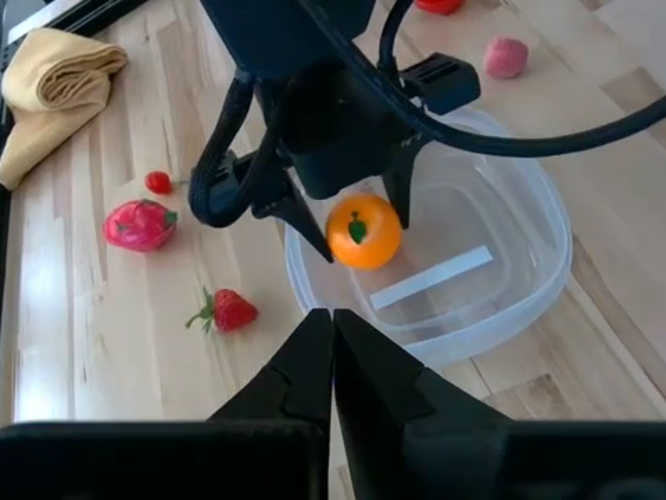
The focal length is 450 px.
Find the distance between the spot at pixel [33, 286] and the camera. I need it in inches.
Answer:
17 inches
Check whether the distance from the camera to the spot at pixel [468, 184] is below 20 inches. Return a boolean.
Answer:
true
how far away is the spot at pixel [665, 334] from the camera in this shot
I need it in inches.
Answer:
10 inches
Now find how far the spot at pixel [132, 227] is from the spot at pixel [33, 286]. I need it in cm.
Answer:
16 centimeters
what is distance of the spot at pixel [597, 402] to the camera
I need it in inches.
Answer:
10 inches
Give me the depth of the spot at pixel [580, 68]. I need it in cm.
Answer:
35 centimeters
